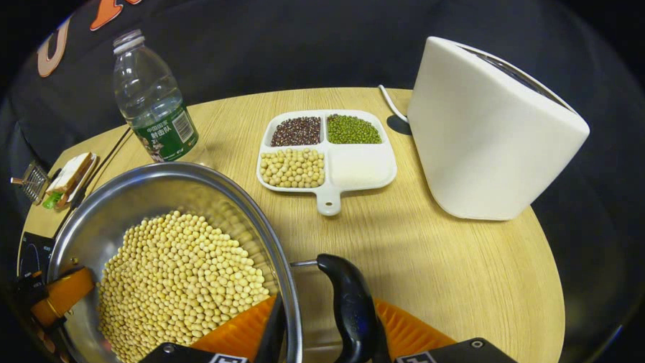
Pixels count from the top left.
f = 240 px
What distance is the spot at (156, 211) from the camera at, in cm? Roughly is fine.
18
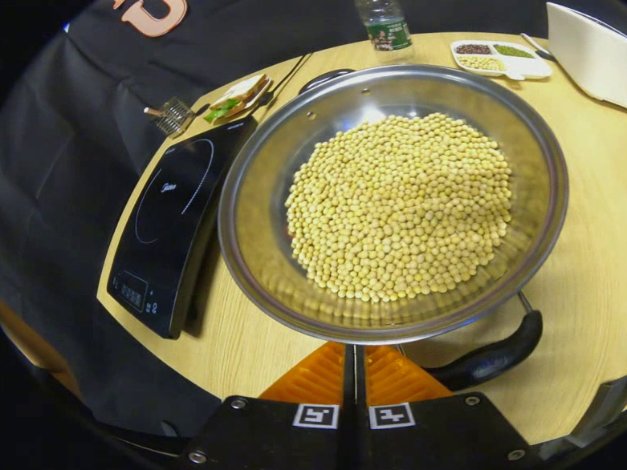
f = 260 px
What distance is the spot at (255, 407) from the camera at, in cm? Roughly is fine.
7
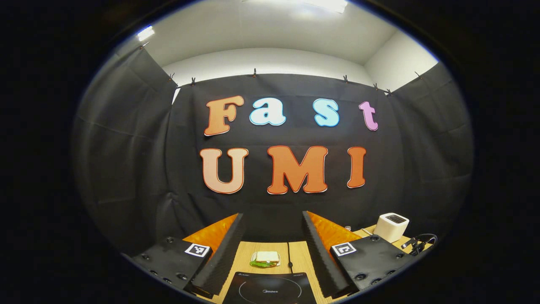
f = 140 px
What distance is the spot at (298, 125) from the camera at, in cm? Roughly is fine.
74
